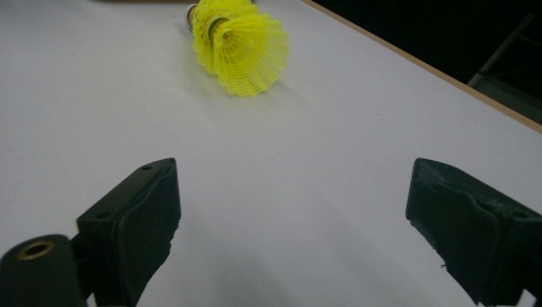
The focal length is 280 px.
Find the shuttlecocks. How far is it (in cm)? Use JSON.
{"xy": [239, 41], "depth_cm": 23.1}
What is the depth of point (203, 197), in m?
0.155
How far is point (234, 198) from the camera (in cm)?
15.9
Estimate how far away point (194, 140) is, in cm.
18.4
